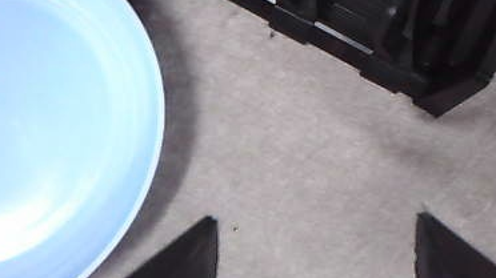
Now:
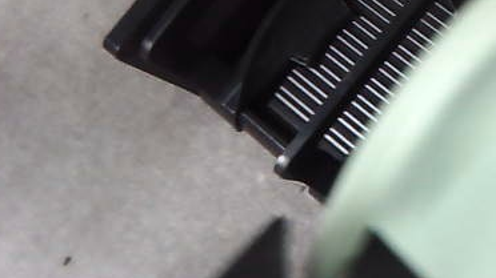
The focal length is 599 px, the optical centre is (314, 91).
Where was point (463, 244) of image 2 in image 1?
out of view
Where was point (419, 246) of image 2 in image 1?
out of view
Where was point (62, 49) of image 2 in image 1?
out of view
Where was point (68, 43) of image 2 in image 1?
out of view
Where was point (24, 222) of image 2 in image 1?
out of view
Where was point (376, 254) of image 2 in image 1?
on the gripper
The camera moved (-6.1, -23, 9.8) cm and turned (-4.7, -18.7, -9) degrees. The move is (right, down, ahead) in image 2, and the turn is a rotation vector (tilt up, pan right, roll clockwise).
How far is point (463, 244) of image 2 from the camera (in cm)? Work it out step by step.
In image 1: out of view, so can't triangulate
Estimated depth ≈ 14.6 cm
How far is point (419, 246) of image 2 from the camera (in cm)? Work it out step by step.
In image 1: out of view, so can't triangulate
Estimated depth ≈ 14.1 cm
